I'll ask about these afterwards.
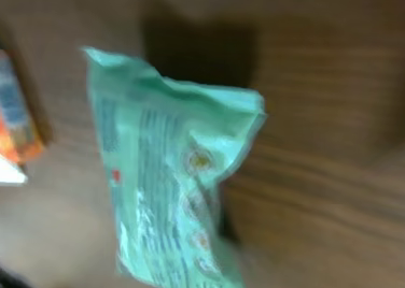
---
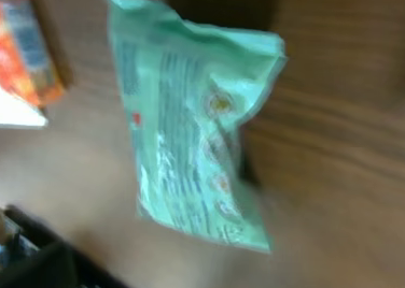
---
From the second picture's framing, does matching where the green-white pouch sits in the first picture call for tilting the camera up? Yes.
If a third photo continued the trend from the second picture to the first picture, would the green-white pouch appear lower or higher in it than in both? Lower.
